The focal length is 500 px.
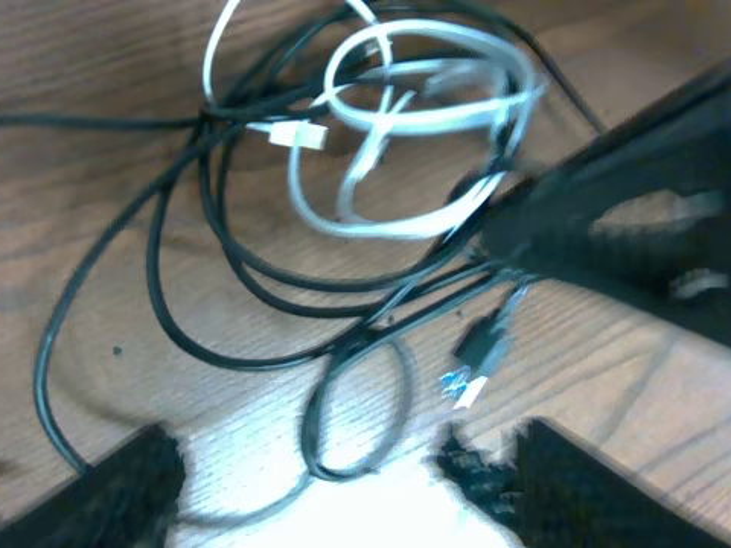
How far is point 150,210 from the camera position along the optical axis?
232mm

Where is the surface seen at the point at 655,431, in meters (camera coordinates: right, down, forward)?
(0.174, 0.095, 0.300)

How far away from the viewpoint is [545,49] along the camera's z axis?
0.292 meters

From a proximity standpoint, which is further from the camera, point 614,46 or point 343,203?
point 614,46

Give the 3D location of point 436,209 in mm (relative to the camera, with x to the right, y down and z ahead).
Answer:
(38, -35, 270)

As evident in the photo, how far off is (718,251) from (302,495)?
0.675ft

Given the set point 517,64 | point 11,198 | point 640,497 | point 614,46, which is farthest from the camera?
point 614,46

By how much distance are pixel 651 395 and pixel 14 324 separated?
34.4 cm

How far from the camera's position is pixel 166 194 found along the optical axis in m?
0.234

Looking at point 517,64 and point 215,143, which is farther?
point 517,64

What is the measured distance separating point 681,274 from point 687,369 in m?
0.214

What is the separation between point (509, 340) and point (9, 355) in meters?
0.248

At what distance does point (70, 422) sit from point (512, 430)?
224 millimetres

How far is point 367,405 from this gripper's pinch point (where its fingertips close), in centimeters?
16.4

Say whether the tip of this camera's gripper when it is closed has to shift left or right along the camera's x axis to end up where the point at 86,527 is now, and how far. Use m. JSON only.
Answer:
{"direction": "left", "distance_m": 0.033}

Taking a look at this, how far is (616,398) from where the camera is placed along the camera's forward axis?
29.4cm

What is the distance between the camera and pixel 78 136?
22.5cm

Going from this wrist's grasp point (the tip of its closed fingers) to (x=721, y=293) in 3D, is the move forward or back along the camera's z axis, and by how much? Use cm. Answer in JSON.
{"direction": "forward", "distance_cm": 2.8}

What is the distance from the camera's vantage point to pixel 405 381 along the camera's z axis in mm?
261

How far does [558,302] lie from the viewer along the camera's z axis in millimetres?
288

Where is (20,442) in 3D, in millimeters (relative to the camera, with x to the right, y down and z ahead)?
(-154, 75, 213)

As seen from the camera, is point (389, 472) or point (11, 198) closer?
point (11, 198)

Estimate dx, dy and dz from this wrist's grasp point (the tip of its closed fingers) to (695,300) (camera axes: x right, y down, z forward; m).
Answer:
(0.089, -0.027, 0.034)

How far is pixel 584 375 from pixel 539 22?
20.8 centimetres

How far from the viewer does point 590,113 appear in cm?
29.8

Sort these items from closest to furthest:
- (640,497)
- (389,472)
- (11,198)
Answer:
(640,497), (11,198), (389,472)

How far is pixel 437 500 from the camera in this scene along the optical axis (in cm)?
26.3
